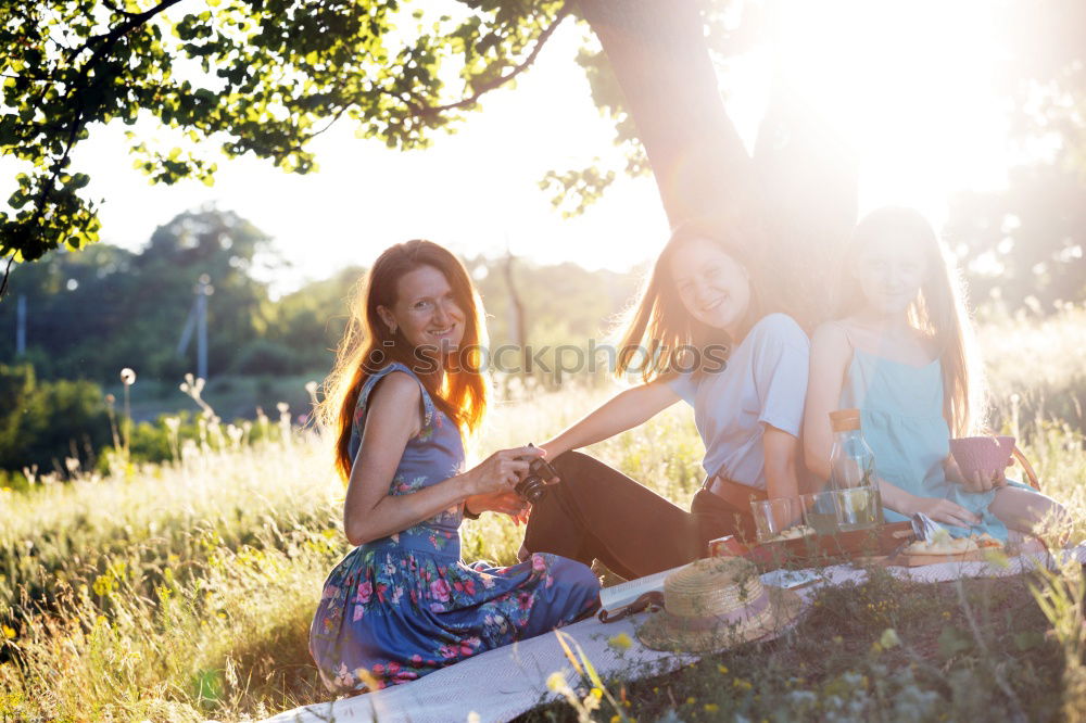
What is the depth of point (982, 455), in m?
3.66
